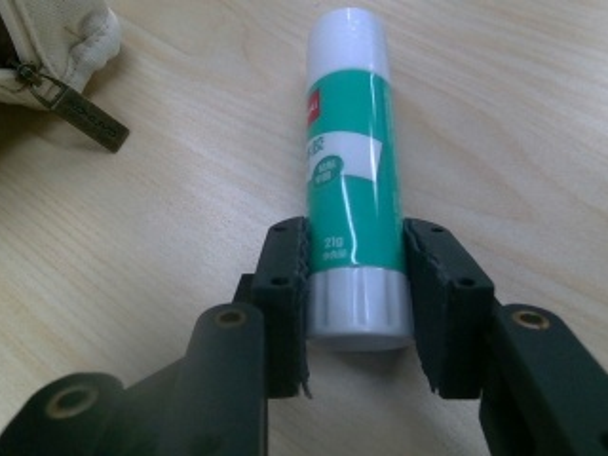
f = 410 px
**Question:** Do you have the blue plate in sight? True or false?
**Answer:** False.

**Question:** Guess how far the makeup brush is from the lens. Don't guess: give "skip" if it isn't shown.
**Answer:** skip

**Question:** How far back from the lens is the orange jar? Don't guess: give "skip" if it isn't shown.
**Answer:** skip

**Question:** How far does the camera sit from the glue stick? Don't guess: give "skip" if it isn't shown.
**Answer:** 3.6 in.

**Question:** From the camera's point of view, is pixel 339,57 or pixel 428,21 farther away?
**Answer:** Pixel 428,21.

